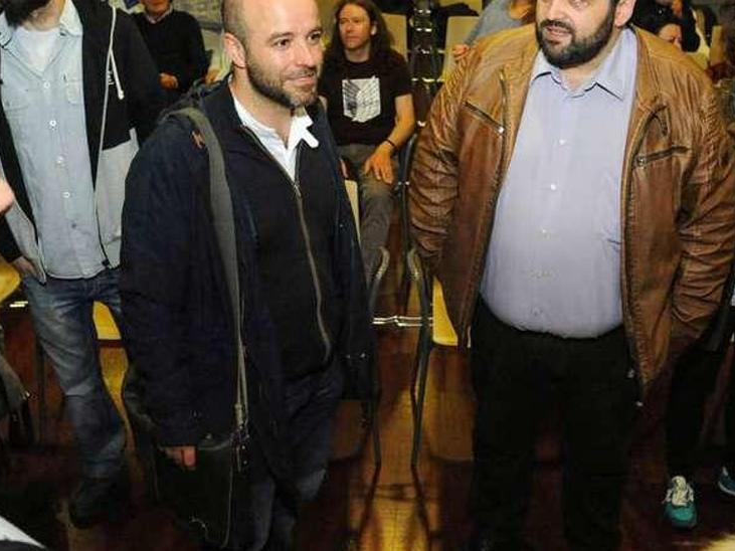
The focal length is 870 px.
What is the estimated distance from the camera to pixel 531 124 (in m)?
2.19

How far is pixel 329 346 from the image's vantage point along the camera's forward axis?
85.3 inches

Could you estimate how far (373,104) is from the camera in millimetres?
4377

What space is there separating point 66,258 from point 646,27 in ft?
13.2

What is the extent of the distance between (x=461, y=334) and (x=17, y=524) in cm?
149

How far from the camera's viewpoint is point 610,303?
2.25m

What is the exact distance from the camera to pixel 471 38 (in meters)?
4.78

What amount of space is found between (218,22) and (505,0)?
6.87 feet

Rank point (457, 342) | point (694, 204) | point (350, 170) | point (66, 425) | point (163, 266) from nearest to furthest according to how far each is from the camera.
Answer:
point (163, 266), point (694, 204), point (457, 342), point (66, 425), point (350, 170)

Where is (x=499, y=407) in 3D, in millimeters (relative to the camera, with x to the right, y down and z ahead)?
(373, 375, 2473)

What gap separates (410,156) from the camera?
12.9ft

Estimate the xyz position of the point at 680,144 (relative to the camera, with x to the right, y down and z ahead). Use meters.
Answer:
(0.76, -0.32, 2.12)

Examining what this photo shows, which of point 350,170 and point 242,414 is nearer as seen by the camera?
point 242,414

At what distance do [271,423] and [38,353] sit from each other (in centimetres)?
148

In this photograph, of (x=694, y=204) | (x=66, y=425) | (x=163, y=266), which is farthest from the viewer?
(x=66, y=425)

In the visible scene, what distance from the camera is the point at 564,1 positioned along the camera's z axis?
2108 mm

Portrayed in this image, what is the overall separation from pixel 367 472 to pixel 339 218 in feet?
4.15

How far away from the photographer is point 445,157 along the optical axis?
7.76 ft

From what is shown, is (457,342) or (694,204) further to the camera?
(457,342)

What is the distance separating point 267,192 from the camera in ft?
6.44

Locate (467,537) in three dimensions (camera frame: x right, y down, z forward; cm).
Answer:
(32, 84, 279)

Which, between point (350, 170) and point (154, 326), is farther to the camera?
point (350, 170)

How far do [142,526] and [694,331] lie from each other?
1797 millimetres
